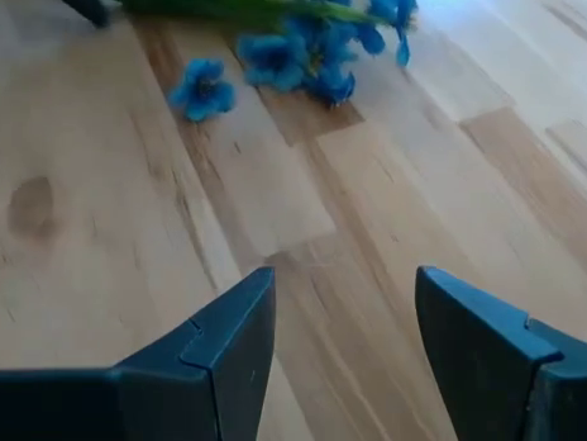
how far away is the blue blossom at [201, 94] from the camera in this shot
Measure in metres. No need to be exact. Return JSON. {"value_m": 0.21}
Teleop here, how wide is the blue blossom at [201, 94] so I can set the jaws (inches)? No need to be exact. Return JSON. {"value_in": 1}
